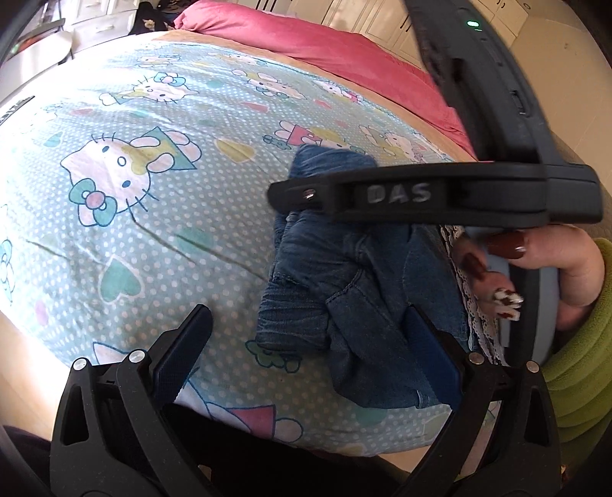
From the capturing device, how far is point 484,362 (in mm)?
57

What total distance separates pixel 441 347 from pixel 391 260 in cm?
5.8

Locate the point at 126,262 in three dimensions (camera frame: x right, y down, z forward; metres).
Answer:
(-0.100, 0.010, 0.103)

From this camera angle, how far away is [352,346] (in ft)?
0.332

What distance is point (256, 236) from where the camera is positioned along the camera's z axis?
144 millimetres

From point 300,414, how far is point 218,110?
284 mm

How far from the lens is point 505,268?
0.283 feet

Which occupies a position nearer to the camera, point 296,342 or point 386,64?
point 296,342

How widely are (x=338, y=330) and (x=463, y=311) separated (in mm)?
126

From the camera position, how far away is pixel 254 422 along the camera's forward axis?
92mm

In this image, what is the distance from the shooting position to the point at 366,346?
0.101 meters

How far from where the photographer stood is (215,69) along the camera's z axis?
29.2 cm

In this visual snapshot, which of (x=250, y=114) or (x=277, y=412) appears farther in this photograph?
(x=250, y=114)

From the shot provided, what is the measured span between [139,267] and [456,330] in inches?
8.45

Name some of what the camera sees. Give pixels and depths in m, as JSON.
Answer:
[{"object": "Hello Kitty bedsheet", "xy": [153, 214], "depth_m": 0.122}, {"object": "pink duvet", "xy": [325, 49], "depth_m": 0.531}]

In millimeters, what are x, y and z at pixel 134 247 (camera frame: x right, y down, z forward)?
(-97, 2, 108)

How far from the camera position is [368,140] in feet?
1.018

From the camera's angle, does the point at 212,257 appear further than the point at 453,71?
Yes
